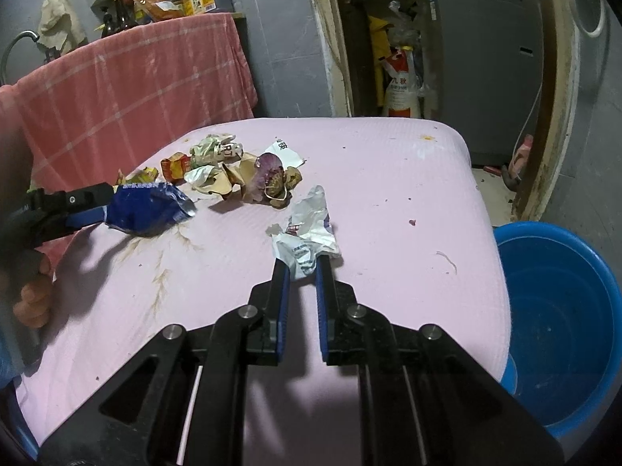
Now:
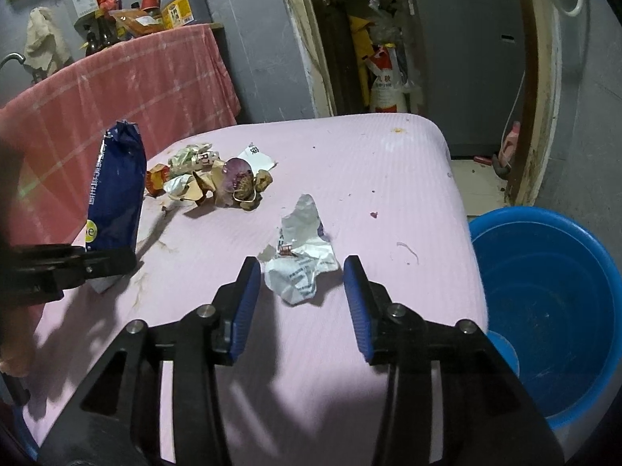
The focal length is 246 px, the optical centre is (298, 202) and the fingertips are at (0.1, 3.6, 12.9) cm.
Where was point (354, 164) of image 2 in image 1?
[387, 169]
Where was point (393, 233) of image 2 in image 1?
[430, 242]
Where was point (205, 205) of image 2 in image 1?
[231, 200]
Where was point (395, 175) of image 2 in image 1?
[429, 184]
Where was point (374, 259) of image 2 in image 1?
[412, 266]
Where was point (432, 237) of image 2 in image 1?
[467, 249]
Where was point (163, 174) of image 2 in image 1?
[183, 163]
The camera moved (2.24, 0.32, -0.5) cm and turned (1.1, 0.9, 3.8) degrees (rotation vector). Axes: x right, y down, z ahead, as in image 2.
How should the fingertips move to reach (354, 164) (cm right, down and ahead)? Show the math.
In image 1: (387, 169)
Lens distortion: too large to triangulate
Depth by eye ~ 20.1 cm
Right of the camera = (x - centre x) * depth / focal length = (354 - 298) * 20.1 / 246 = 4.6 cm
Down from the camera = (y - centre y) * depth / focal length = (164 - 202) * 20.1 / 246 = -3.1 cm
From the fingertips = (right, down, depth) - fingertips = (4.6, -3.1, 20.1) - (0.1, 3.6, 12.9) = (4.5, -6.7, 7.2) cm
Between the fingers? no
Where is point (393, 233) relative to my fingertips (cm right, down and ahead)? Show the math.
In image 1: (430, 242)
Lens distortion: too large to triangulate
Depth by eye ~ 13.2 cm
Right of the camera ~ 5.4 cm
Down from the camera ~ 1.7 cm
From the fingertips = (right, down, depth) - fingertips = (5.4, 1.7, 13.2) - (0.1, 3.6, 12.9) = (5.3, -1.9, 0.3) cm
Between the fingers? no
